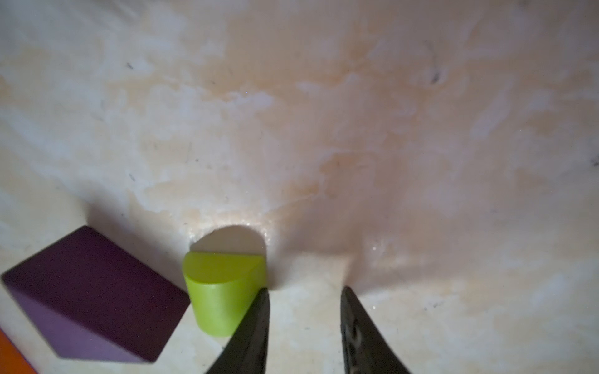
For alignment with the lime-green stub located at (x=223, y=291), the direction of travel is left.
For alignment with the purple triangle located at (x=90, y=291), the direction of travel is left.
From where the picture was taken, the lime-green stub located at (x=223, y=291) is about 3.2 inches away.
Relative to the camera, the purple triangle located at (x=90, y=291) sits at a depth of 3.3 inches.
